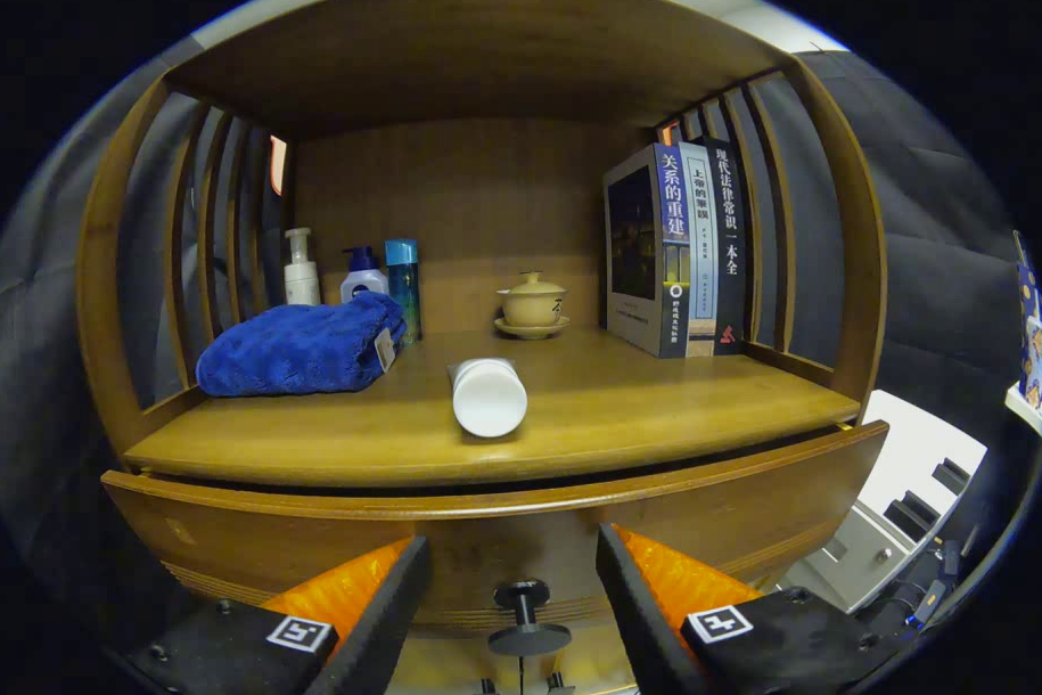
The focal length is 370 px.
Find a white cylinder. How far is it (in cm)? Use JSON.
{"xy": [487, 395], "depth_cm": 18.8}
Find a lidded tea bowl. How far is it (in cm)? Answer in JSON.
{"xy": [532, 303], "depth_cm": 41.1}
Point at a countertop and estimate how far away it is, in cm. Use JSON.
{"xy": [636, 410], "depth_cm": 22.4}
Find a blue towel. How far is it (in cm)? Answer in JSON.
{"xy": [300, 348], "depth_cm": 25.7}
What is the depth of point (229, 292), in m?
0.303
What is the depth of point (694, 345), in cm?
33.9
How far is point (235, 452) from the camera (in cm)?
17.9
